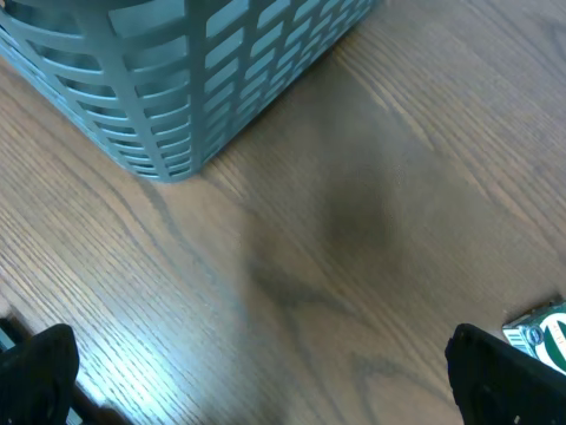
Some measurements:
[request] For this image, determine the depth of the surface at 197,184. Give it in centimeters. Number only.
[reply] 35.0
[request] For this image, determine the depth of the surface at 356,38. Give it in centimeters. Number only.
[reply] 42.4
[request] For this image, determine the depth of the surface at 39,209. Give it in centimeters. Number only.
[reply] 31.9
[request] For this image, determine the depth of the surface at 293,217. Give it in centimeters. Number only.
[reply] 35.7
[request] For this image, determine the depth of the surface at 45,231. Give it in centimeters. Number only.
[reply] 31.5
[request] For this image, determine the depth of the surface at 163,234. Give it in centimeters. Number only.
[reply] 33.2
